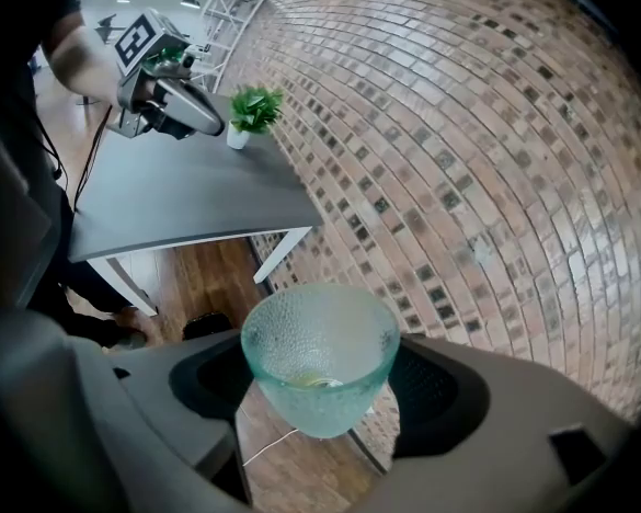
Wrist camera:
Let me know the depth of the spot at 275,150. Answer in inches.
Roughly 29.8 inches
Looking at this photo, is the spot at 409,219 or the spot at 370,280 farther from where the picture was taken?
The spot at 370,280
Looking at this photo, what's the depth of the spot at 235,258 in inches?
Roughly 45.0 inches
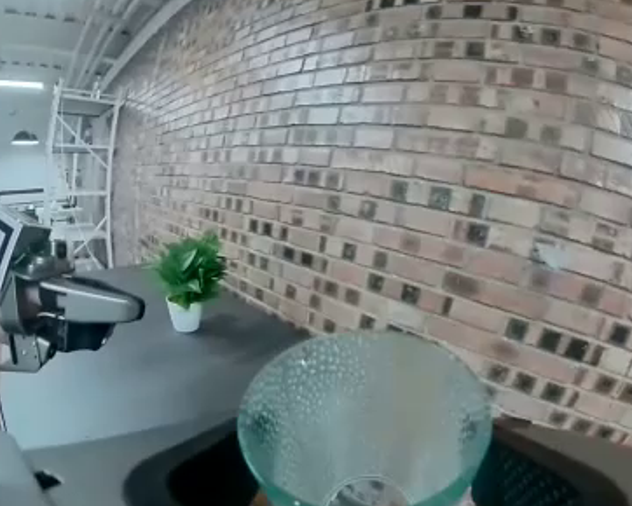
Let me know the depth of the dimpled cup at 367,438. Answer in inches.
Roughly 3.7 inches
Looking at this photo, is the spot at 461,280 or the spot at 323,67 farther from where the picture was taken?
The spot at 323,67
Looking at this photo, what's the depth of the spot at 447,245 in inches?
Roughly 21.2 inches
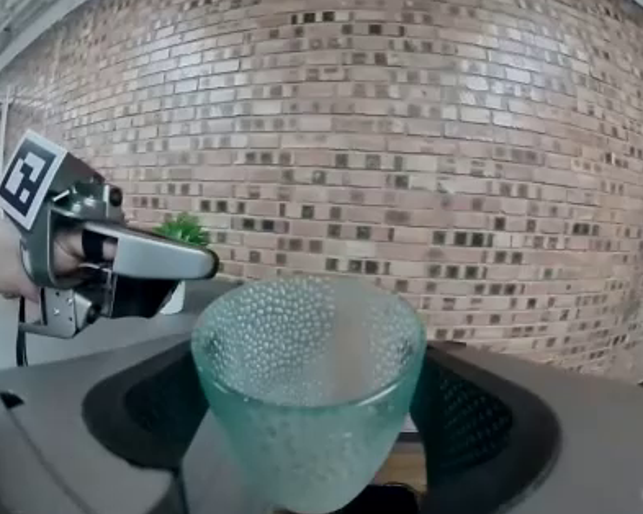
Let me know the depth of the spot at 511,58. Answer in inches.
Roughly 23.2 inches
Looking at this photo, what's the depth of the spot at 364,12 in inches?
Roughly 24.1 inches
